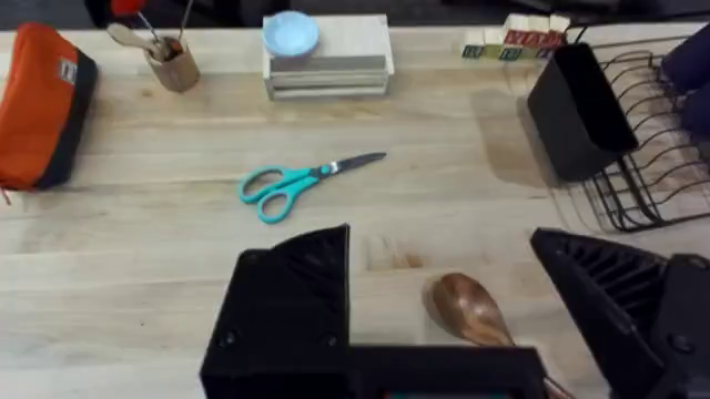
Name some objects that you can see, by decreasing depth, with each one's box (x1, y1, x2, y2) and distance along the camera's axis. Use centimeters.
wooden alphabet block: [520, 48, 555, 60]; 64.6 cm
wooden alphabet block: [498, 47, 523, 62]; 64.4 cm
wooden alphabet block: [462, 44, 485, 59]; 64.2 cm
wooden alphabet block: [538, 31, 564, 48]; 62.0 cm
wooden alphabet block: [505, 30, 530, 45]; 61.7 cm
wooden alphabet block: [549, 14, 571, 34]; 61.1 cm
black wire dish rack: [584, 37, 710, 233]; 58.7 cm
white wooden box: [263, 14, 394, 100]; 57.9 cm
wooden utensil cup: [144, 40, 200, 93]; 57.3 cm
light blue bowl: [262, 11, 320, 58]; 56.8 cm
teal scissors: [237, 153, 386, 224]; 54.6 cm
small wooden spoon: [106, 23, 164, 61]; 52.6 cm
orange pouch: [0, 22, 98, 191]; 52.5 cm
small wooden spoon: [432, 273, 575, 399]; 47.5 cm
black plastic utensil holder: [528, 43, 638, 182]; 46.5 cm

